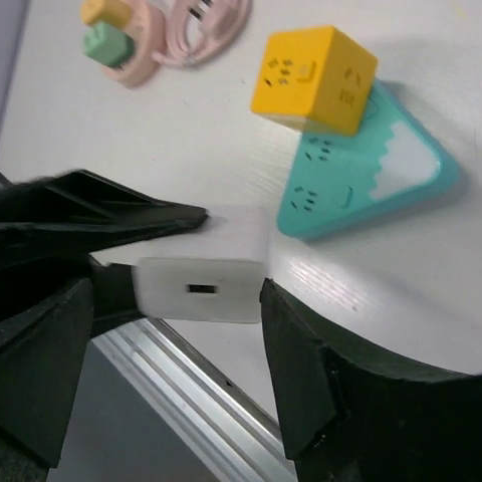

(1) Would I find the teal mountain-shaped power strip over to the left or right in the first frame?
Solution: Right
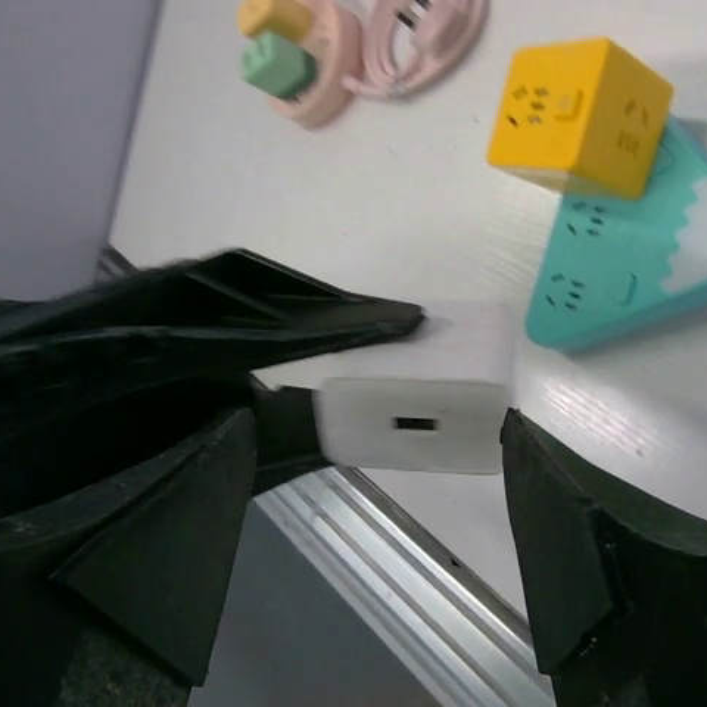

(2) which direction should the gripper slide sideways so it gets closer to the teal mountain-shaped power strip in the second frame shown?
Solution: Right
